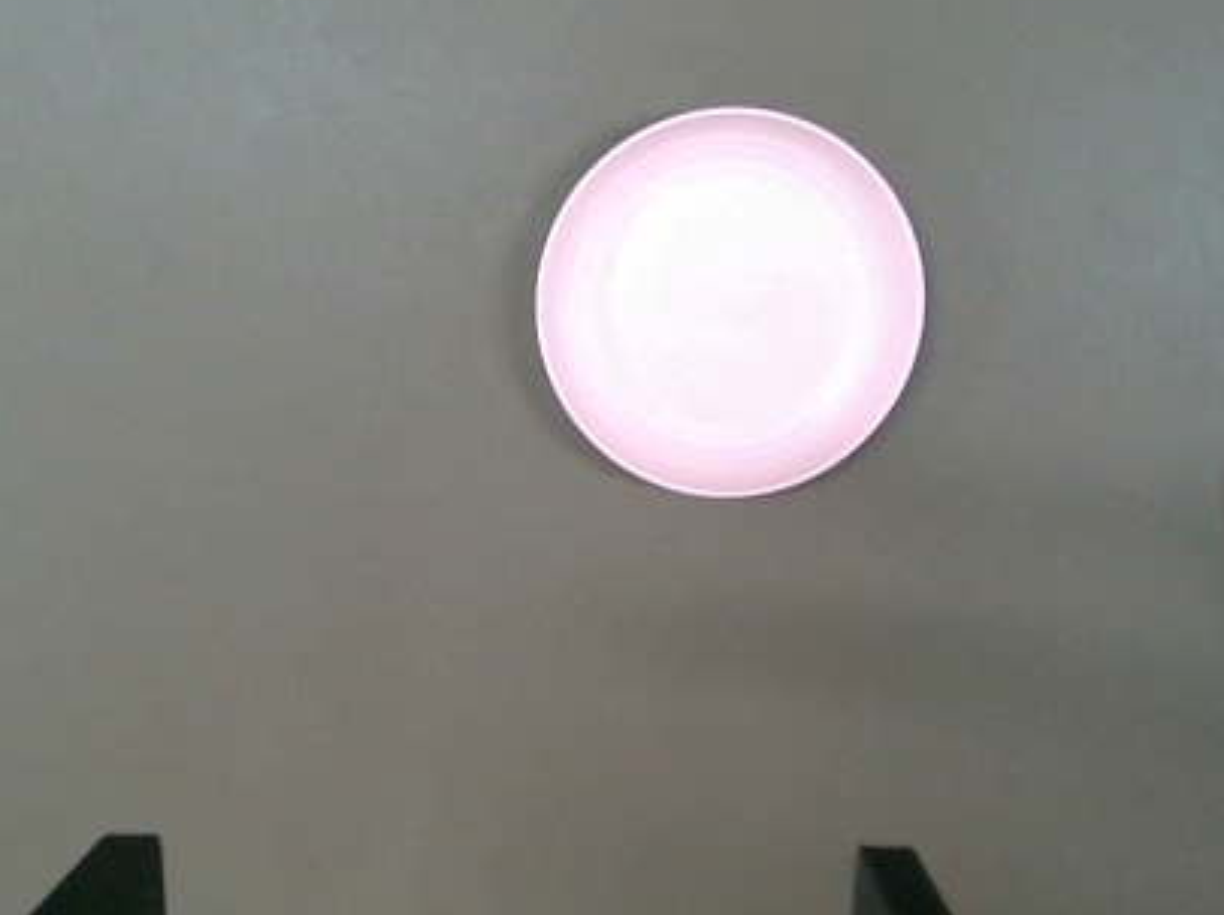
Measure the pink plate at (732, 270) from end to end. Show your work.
Real span ≈ 19.8 cm
Opposite edges: (731, 110), (731, 496)
Span in pixels = 496 - 110 = 386 px
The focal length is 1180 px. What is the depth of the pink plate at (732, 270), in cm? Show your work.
Depth = focal length · real span / span in pixels = 1180 · 19.8 / 386 = 60.5 cm
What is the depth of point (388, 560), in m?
0.654
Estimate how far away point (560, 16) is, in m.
0.597
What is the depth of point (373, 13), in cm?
59.8
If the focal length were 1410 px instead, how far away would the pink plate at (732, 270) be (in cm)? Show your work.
Depth = focal length · real span / span in pixels = 1410 · 19.8 / 386 = 72.3 cm
